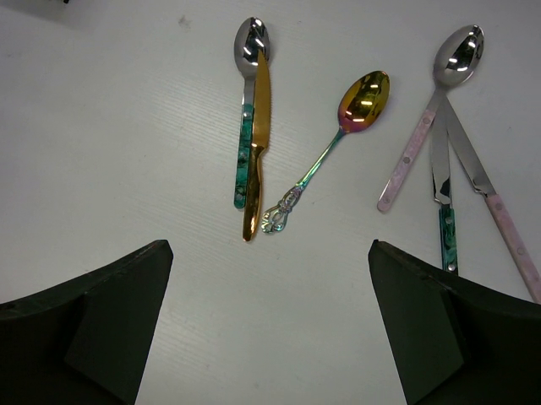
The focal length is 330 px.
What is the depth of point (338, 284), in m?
0.338
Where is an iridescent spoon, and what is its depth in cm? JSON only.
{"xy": [363, 103], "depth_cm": 33.5}
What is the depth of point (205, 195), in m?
0.368
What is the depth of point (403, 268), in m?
0.109
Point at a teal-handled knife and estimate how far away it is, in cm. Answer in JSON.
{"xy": [440, 138], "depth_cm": 34.2}
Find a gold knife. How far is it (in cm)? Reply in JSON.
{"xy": [262, 93], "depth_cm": 37.1}
